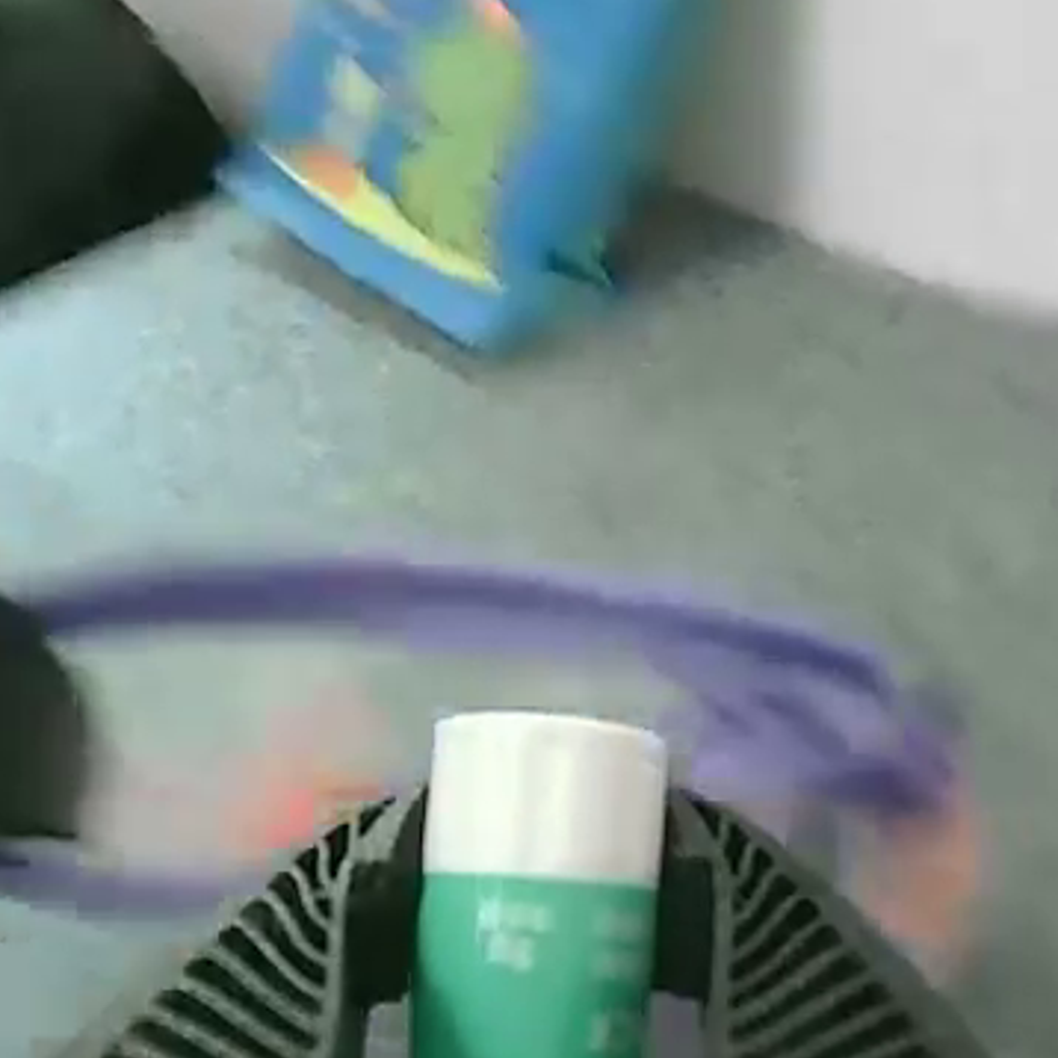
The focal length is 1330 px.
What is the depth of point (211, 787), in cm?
38.1
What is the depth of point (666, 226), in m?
0.590
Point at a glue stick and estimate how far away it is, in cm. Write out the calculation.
Position in the image: (533, 991)
Edge pixels: (412, 991), (648, 1001)
Size in pixels = sqrt((648 - 412)**2 + (1001 - 991)**2) = 236 px
Physical size ~ 2.1 cm
Depth = focal length * physical size / size in pixels = 1330 * 2.1 / 236 = 11.8 cm
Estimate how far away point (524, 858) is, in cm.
11.3
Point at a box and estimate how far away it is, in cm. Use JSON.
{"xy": [495, 63], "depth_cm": 53.6}
